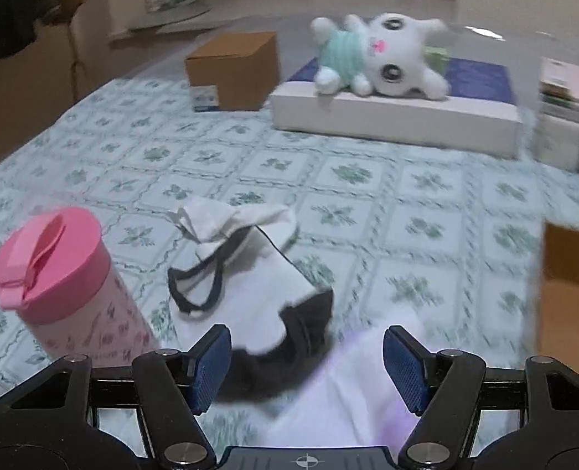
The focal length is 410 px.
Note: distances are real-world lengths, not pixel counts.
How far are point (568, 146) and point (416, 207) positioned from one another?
25.1cm

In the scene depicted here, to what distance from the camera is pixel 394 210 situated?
439mm

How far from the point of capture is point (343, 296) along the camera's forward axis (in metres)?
0.36

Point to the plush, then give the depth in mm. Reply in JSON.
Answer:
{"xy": [378, 55], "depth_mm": 503}

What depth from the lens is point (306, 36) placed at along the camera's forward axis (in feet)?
3.32

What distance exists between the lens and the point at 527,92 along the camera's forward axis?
2.191 ft

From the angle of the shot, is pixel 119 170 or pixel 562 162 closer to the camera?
pixel 562 162

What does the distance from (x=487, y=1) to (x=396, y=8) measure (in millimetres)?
430

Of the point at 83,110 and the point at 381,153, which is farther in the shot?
the point at 83,110

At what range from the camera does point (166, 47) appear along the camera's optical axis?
5.133ft

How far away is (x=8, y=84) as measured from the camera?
122.2 centimetres

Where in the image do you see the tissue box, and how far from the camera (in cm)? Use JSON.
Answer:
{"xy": [351, 400], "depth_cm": 20.4}

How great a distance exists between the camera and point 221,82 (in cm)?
65.6

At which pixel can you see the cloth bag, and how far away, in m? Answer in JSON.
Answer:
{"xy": [252, 284], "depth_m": 0.343}

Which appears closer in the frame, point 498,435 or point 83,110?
point 498,435

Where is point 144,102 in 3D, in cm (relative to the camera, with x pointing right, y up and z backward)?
(-29.1, 26.5, -76.7)

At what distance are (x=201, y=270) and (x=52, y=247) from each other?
0.486 feet

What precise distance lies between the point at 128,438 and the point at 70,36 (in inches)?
67.82

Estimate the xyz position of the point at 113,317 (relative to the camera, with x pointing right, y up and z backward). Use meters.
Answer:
(-0.121, -0.057, -0.264)

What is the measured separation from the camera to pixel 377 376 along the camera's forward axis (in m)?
0.21
